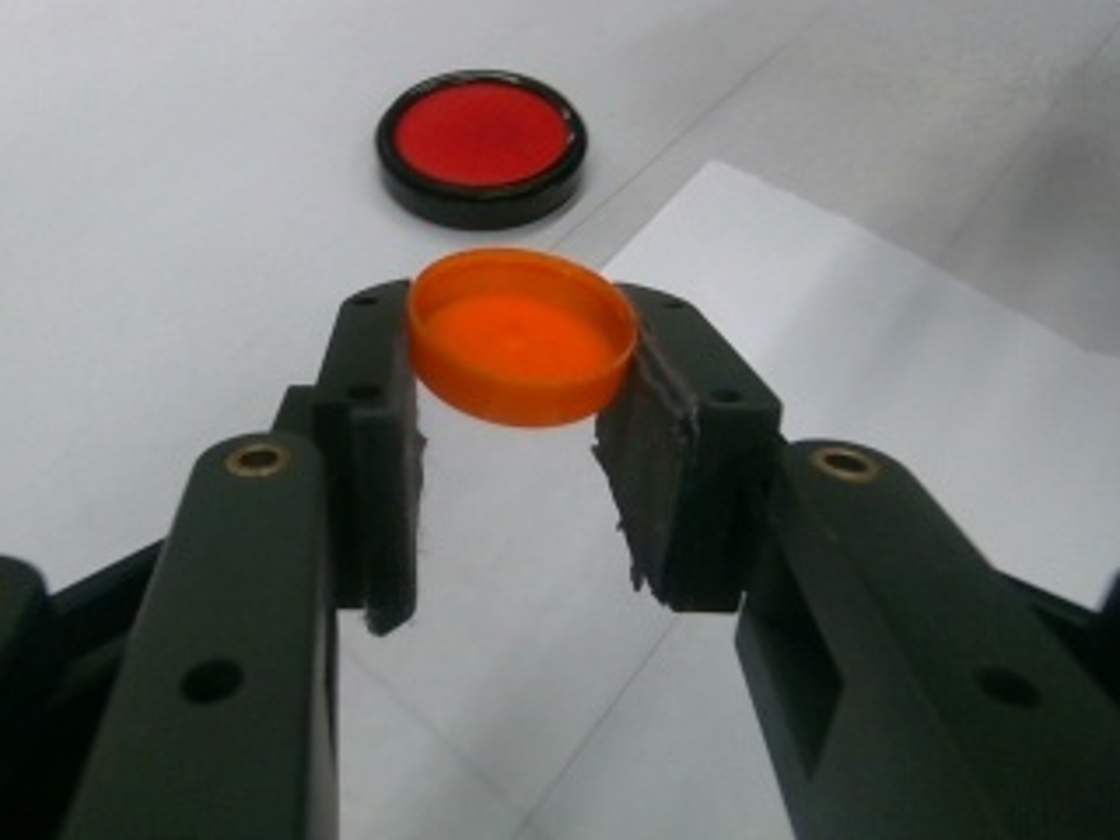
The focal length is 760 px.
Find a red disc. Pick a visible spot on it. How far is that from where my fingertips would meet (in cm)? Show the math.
Where the fingertips would meet: at (492, 387), depth ≈ 10.8 cm
Red disc: at (481, 131), depth ≈ 24.7 cm
Forward = object depth - fingertip depth = 24.7 - 10.8 = 13.9 cm
Right of the fingertips ≈ 0.3 cm
Down from the fingertips ≈ -9.0 cm
Distance = √(forward² + right² + down²) = √(13.9² + 0.3² + (-9.0)²) = 16.6 cm
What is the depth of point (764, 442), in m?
0.075
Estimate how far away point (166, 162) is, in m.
0.259
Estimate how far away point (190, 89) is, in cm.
28.4
